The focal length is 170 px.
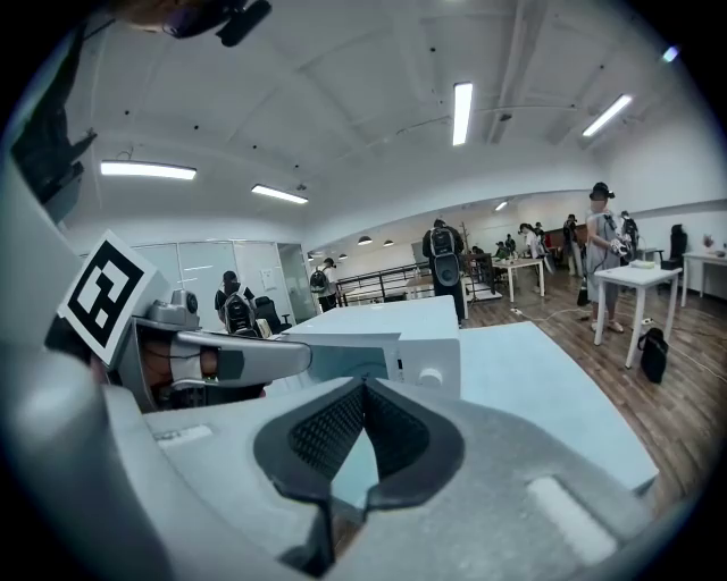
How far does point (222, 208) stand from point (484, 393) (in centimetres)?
433.3

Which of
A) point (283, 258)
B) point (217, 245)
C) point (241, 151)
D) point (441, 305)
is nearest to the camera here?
point (441, 305)

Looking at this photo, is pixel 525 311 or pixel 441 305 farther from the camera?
pixel 525 311

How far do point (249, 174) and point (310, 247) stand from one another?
8.055ft

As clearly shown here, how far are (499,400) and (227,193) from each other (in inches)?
180.47

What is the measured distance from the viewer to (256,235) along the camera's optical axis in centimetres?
330.4

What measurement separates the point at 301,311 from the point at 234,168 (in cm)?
350.1

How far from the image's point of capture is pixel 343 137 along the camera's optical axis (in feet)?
8.282

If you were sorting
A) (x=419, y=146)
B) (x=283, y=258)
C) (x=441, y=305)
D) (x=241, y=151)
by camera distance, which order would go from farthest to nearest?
(x=283, y=258)
(x=419, y=146)
(x=241, y=151)
(x=441, y=305)

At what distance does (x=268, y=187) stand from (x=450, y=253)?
2795mm

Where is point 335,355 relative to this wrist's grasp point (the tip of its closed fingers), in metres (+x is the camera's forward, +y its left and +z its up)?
(0.522, 0.109, -0.193)

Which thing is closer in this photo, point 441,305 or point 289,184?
point 441,305

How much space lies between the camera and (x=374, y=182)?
363.8 cm

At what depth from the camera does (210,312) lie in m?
2.323

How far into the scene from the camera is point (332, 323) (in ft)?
1.463

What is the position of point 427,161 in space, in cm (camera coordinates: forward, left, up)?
(310.9, -134.6, 285.1)

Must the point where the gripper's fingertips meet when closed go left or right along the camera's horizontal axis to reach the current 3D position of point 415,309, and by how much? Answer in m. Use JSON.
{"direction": "right", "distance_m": 0.132}

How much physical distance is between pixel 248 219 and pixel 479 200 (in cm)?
494.6

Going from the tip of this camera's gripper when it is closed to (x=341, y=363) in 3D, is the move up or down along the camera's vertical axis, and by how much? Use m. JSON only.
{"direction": "down", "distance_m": 0.220}

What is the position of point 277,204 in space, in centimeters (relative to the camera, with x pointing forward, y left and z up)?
(382.6, 225.6, 222.3)

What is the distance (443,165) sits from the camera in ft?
9.911

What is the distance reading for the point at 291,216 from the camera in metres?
4.294

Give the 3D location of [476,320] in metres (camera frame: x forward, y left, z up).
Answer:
(2.500, -1.799, -0.472)

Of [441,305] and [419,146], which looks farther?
[419,146]

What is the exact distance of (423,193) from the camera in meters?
3.351

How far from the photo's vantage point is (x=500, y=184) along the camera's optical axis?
2.683m

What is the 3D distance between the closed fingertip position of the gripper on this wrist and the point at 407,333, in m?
0.194
